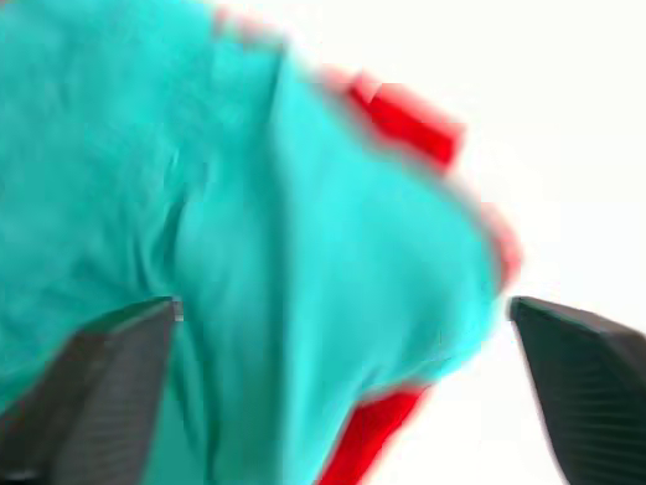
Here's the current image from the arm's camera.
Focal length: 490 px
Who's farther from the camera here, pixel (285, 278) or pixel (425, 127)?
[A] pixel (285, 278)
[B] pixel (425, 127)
[B] pixel (425, 127)

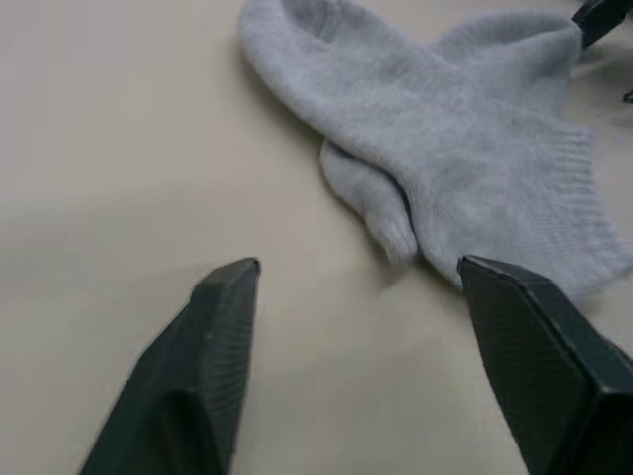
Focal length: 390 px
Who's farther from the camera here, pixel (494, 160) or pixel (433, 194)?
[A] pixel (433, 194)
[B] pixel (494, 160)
[B] pixel (494, 160)

